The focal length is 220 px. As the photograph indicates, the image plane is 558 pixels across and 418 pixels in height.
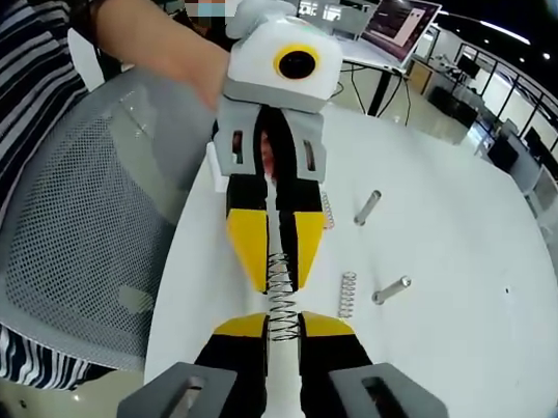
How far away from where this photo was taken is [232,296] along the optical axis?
0.678 ft

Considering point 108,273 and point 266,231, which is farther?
point 108,273

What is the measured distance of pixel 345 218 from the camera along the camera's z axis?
0.942 ft

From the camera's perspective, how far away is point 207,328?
182 millimetres

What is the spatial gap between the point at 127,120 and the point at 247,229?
0.23 m

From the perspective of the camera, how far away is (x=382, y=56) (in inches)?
18.73

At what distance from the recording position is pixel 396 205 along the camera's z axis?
316mm

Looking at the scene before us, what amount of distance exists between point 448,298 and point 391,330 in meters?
0.12

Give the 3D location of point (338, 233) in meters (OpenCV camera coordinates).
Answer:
(0.075, 0.031, 0.270)

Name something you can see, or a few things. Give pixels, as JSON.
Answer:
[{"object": "mesh chair", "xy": [92, 234]}]

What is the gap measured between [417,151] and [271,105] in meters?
0.46

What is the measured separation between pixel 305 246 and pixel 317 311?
0.377 feet

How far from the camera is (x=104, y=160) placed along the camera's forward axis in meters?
0.18

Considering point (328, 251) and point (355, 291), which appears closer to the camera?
point (355, 291)

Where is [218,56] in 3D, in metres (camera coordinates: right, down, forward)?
(-0.055, -0.141, 0.161)

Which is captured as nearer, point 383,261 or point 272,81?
point 272,81

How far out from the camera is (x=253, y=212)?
12.5cm

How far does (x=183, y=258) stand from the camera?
22.4 cm
